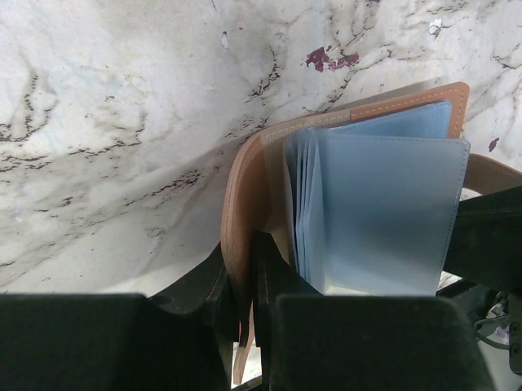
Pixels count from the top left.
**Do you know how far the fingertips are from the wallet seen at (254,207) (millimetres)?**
20 millimetres

